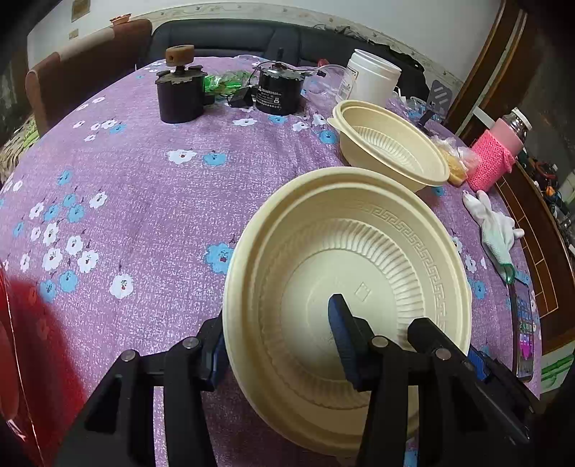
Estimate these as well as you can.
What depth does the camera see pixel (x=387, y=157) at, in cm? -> 16.4 cm.
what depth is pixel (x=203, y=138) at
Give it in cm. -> 19.6 cm.
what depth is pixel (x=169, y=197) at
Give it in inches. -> 6.0 in.
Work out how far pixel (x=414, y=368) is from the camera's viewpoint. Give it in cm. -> 6.1 cm.
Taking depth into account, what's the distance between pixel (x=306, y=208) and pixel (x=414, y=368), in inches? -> 4.0 in.
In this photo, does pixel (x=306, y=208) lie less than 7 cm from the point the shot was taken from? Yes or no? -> No.
